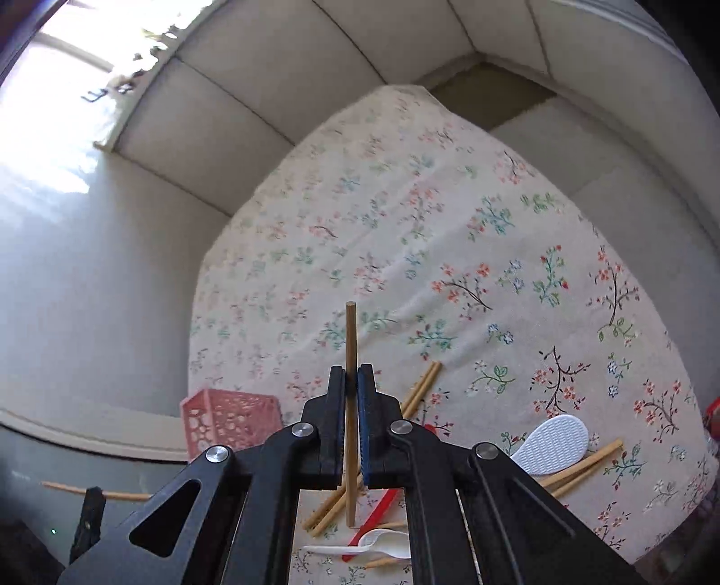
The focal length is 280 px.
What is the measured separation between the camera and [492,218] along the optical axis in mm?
235

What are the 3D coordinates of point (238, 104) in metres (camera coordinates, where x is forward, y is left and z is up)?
(0.665, 0.365, 0.645)

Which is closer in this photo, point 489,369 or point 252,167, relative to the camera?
point 489,369

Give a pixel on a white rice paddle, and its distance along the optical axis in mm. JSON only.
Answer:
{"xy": [551, 443], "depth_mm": 153}

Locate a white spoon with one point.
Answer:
(364, 545)

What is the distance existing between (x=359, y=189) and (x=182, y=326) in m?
0.56

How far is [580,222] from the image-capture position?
0.589ft

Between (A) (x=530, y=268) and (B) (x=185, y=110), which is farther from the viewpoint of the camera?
(B) (x=185, y=110)

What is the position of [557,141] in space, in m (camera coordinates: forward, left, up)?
(0.483, -0.548, 0.433)

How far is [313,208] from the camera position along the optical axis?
1.325ft

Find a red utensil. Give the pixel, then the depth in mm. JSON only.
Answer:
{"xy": [375, 517], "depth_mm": 202}

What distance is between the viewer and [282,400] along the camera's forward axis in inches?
12.59

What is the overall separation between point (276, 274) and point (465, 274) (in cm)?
27.6

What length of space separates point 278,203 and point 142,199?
60.4 centimetres

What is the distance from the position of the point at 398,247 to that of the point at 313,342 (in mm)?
145

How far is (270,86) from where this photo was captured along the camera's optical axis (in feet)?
2.12

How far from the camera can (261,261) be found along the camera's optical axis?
44.2cm

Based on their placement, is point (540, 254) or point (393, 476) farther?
point (540, 254)

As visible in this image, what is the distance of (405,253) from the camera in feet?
0.94

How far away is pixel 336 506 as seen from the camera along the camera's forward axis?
23.1cm

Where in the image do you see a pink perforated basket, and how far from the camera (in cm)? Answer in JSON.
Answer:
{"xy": [228, 418], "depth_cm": 23.3}
